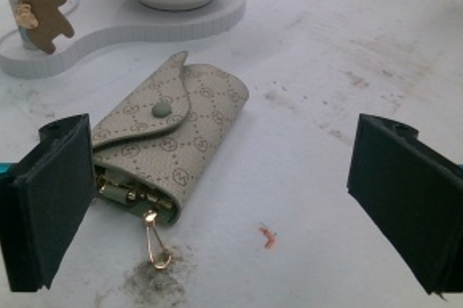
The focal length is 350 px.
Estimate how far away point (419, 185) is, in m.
0.078
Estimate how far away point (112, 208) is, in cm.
17.4
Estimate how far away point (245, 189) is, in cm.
18.6
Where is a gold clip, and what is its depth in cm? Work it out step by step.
Position in the image: (162, 262)
Endpoints: (144, 214), (164, 267)
Size in the image = sqrt((164 - 144)**2 + (267 - 214)**2) = 57 px
Physical size ~ 2.6 cm
Depth = focal length * physical size / size in the image = 350 * 2.6 / 57 = 16.0 cm
